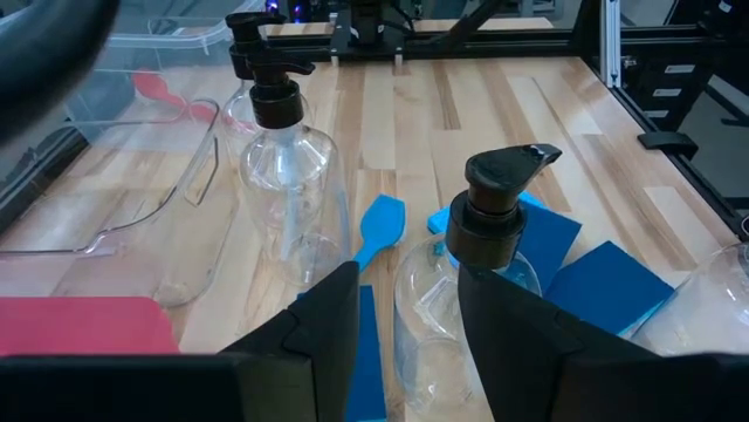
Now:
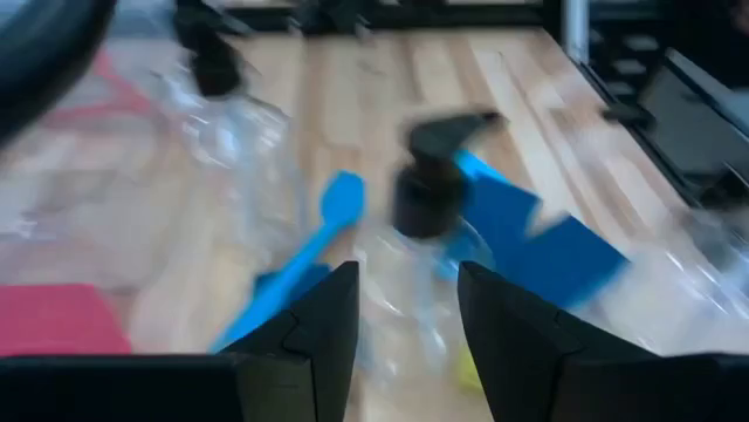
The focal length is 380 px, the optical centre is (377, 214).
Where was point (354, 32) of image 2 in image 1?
[391, 59]
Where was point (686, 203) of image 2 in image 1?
[731, 230]
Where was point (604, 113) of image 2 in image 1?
[642, 139]
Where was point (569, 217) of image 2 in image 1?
[606, 241]
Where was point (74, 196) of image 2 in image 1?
[132, 214]
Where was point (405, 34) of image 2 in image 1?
[439, 61]
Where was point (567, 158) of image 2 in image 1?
[604, 184]
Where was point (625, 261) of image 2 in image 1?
[669, 290]
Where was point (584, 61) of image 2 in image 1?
[619, 87]
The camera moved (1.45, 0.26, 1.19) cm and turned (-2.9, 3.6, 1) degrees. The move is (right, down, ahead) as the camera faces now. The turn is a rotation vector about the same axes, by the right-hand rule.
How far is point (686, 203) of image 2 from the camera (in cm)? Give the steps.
Same point in image 1: (731, 230)
Lens distortion: small
Corrected for the turn = (731, 230) rotated by (2.9, -3.6, -1) degrees = (689, 205)
Parallax in x = 689 - 686 = 3 px, too small to triangulate
Depth by eye ~ 35.4 cm
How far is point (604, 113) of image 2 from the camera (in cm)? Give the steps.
Same point in image 1: (642, 139)
Lens distortion: small
Corrected for the turn = (642, 139) rotated by (2.9, -3.6, -1) degrees = (609, 118)
Parallax in x = 609 - 604 = 5 px, too small to triangulate
Depth by eye ~ 44.6 cm
